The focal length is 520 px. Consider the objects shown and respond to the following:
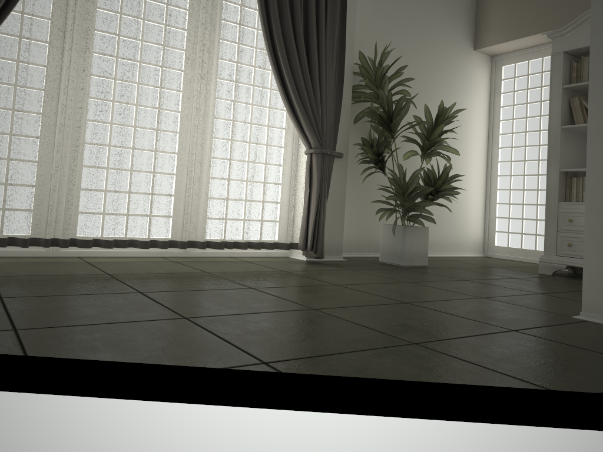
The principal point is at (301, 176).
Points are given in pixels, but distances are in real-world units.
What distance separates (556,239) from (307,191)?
7.47 ft

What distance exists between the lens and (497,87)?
6.43 m

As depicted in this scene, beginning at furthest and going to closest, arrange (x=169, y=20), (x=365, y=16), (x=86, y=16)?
(x=365, y=16), (x=169, y=20), (x=86, y=16)

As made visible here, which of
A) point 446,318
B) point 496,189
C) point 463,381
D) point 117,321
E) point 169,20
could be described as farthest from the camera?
point 496,189

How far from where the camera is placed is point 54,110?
343cm

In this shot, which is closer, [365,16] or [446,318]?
[446,318]

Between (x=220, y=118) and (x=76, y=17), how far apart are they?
1.22 metres

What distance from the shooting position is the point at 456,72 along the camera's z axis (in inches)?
242

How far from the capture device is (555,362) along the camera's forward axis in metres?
1.72

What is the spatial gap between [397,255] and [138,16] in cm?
287

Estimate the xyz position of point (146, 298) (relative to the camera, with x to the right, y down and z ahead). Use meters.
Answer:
(-0.70, 0.55, 2.36)

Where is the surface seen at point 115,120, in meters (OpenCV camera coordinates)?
(-1.28, -0.39, 3.59)

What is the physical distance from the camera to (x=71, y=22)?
3438 mm

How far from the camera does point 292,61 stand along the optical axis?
13.7 ft

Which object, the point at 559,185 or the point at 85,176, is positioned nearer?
the point at 85,176

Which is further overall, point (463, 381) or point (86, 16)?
point (86, 16)

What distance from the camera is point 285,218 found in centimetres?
435

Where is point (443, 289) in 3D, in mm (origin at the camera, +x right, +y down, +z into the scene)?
(894, 710, 3282)

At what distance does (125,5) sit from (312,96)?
5.10 feet

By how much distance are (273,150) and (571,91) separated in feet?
9.23

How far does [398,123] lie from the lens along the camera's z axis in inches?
184

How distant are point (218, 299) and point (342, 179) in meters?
2.54

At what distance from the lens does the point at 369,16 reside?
5.41 m
